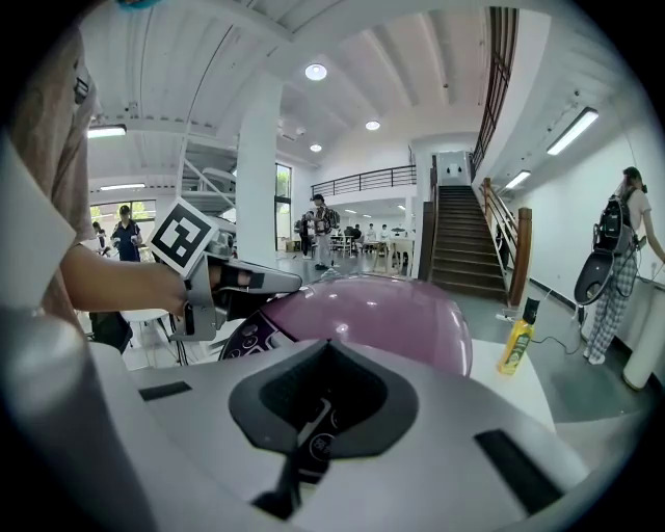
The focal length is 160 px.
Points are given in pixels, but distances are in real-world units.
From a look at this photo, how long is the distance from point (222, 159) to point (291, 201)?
6.712 m

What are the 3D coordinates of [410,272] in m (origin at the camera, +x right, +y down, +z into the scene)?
(1.273, 0.155, 2.346)

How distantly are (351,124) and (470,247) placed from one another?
23.034 feet

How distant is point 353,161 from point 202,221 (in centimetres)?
814.5

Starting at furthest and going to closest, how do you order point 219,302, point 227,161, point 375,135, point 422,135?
point 375,135 > point 422,135 > point 227,161 > point 219,302

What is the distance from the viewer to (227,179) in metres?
1.123

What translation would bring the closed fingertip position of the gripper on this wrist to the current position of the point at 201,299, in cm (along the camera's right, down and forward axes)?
(-13.0, -1.4, 2.8)

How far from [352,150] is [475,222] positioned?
245.82 inches

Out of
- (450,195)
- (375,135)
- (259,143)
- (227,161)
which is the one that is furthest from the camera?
(375,135)

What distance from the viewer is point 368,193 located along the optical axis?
648.1 centimetres

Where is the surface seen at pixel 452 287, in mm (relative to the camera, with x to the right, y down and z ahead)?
(1861, 373, 2045)

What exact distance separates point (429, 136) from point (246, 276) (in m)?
7.874

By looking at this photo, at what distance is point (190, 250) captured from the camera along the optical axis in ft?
0.410

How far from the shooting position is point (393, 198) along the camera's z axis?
5900 millimetres

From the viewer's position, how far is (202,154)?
1.012m

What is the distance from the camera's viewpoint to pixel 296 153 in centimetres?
660.6

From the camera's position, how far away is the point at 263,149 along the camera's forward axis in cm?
105.1

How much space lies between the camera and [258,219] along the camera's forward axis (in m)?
1.147

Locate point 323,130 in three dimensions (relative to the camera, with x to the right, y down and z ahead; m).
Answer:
(-0.349, -6.184, 6.030)

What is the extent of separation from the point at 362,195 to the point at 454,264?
212.61 inches

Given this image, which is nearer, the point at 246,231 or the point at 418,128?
the point at 246,231

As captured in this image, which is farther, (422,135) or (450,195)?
(422,135)

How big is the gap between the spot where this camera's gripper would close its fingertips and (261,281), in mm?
107

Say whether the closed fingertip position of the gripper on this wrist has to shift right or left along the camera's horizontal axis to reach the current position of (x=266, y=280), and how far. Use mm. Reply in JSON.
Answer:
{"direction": "left", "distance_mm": 70}

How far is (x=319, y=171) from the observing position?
772.6 centimetres
